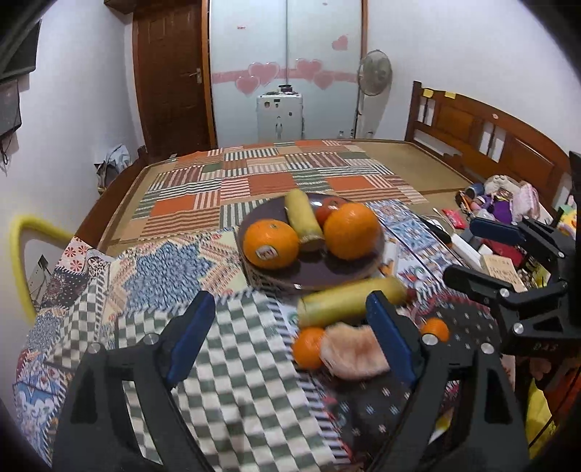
From this vantage point, how far off is point (170, 268) (cm)? Tell me briefly.
Looks like 27.1 centimetres.
Which is closer to the camera if you compare point (222, 290) and point (436, 119)? Answer in a sentence.
Point (222, 290) is the nearer one.
Compared with point (261, 204), is point (161, 88) farther from the camera? Return a boolean.
True
What's the as-the-crow-flies distance from point (161, 88) to point (354, 402) (cm)? Tell me briefly.
roughly 286.4 centimetres
